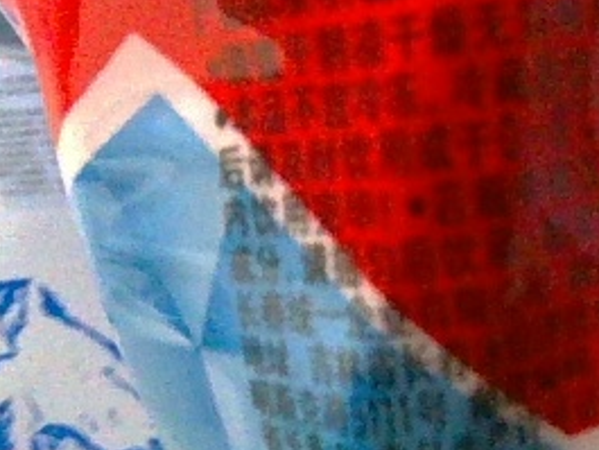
Query: I want to know how far point (256,202) is from point (267,367). Use millimeters. A rough figure will do. Number only.
Result: 12
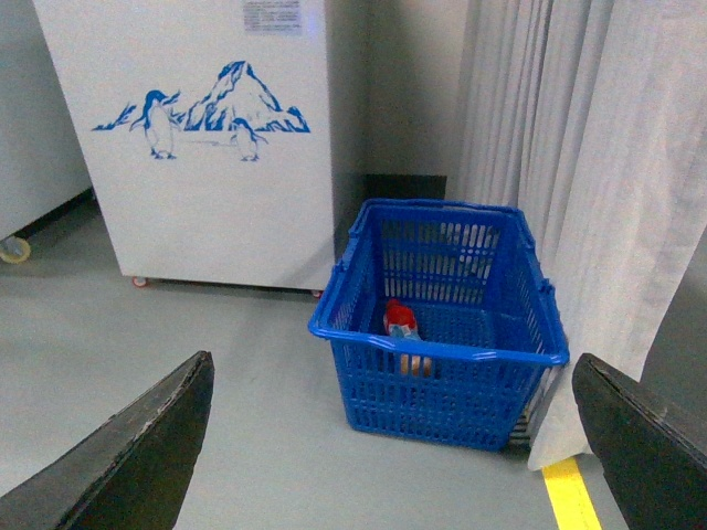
Query: I want to know how far point (630,476) is from the drink located at (400,324). Use millimeters. A rough figure will do. Number only.
Result: 787
